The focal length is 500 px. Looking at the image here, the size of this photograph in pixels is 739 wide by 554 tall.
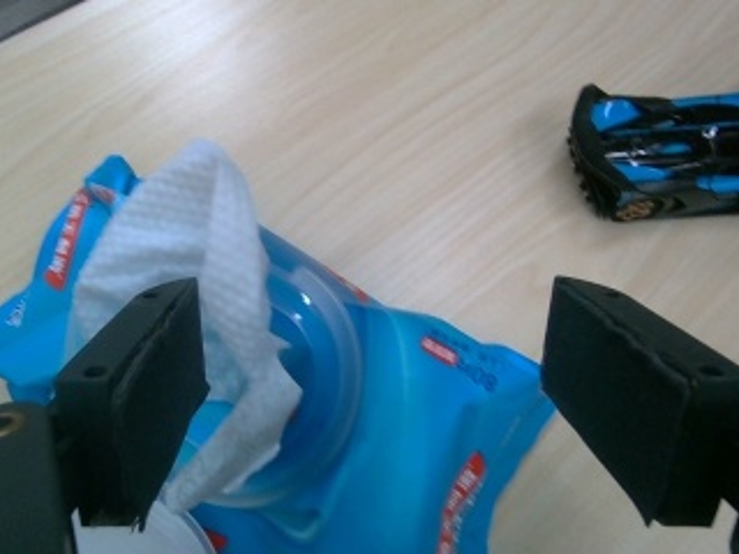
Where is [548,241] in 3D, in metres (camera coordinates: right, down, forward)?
(0.092, -0.019, 0.269)

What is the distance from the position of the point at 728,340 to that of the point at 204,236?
24.9 centimetres

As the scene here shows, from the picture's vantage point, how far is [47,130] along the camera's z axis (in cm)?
28.2

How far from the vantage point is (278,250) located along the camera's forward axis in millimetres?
160

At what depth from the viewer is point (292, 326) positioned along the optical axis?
0.149 m

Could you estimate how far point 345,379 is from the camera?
146 millimetres

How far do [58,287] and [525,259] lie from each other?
0.216m

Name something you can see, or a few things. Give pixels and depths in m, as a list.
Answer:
- car (700, 155): 0.264 m
- white wipe (183, 231): 0.128 m
- pack (435, 442): 0.148 m

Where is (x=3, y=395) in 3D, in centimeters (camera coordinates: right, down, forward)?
(-16.9, 5.5, 21.5)

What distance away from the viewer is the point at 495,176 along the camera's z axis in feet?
0.937

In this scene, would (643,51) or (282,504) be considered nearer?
(282,504)

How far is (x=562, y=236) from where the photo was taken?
271mm

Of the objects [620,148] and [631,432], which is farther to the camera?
[620,148]

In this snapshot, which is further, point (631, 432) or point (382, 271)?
point (382, 271)

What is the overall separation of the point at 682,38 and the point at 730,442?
36.3 cm

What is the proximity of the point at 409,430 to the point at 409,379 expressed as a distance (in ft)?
0.048

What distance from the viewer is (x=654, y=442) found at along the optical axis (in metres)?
0.074

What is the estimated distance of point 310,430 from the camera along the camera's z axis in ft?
0.472
